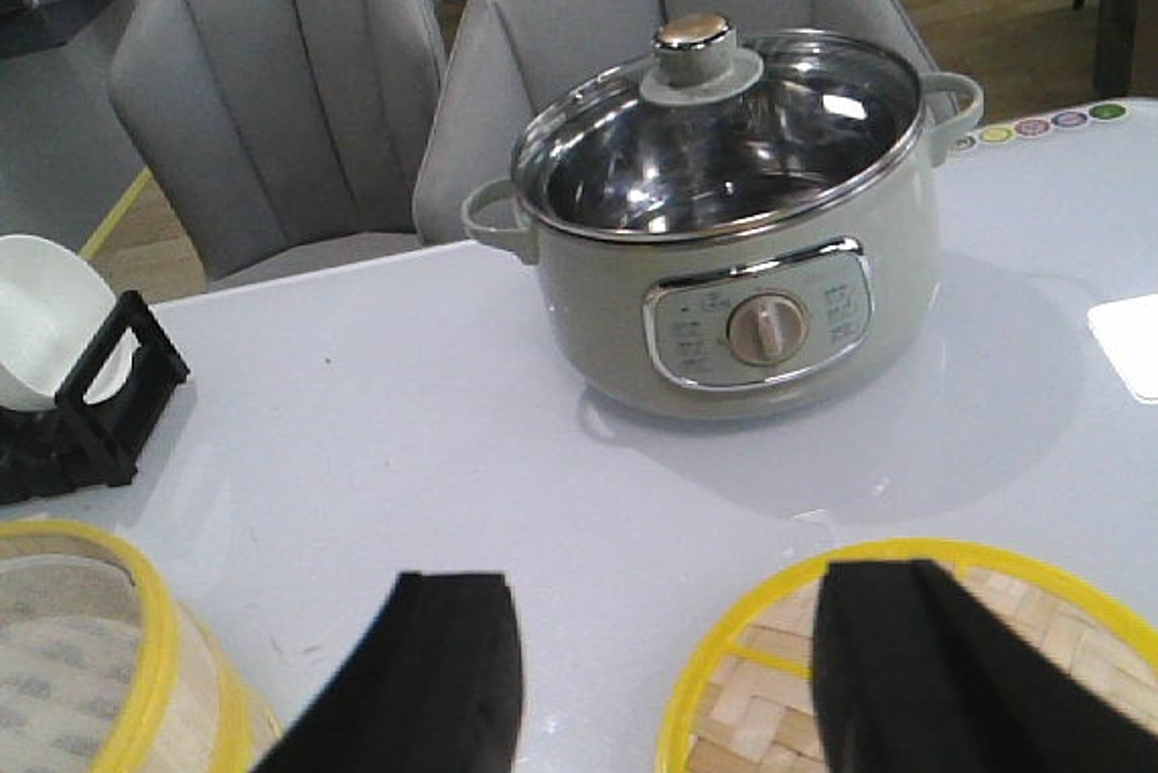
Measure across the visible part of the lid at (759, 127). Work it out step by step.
Actual span ≈ 23.5 cm
Opposite edges: (528, 127), (917, 127)
Span in pixels = 917 − 528 = 389 px
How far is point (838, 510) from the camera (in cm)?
52.6
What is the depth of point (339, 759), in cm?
7.8
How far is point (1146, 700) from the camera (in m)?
0.390
